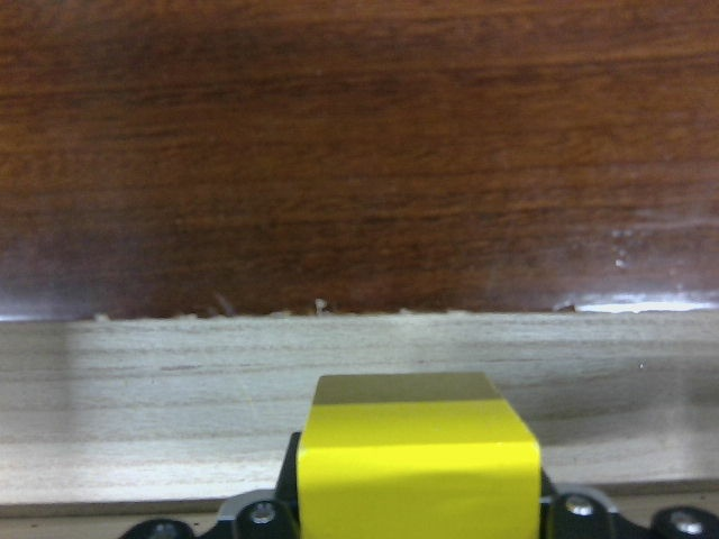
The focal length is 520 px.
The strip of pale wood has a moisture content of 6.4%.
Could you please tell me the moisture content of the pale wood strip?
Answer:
6.4%
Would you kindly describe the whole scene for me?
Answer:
A glossy, dark brown wooden surface fills the upper part of the view, with a strip of pale wood with a visible grain below it. At the bottom, a bright yellow, box-shaped part sits between black pieces with metal screws, which appear to belong to the gripper. The edge between the dark and pale wood looks slightly chipped.
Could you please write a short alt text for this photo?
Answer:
A close-up of a robot's gripper in front of two-toned wooden surfaces.
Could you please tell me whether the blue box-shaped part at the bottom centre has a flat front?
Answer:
It looks flat, but it's yellow, not blue.
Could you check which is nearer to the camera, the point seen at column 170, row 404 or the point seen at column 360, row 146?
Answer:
point seen at column 360, row 146
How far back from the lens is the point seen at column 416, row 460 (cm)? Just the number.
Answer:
11.3
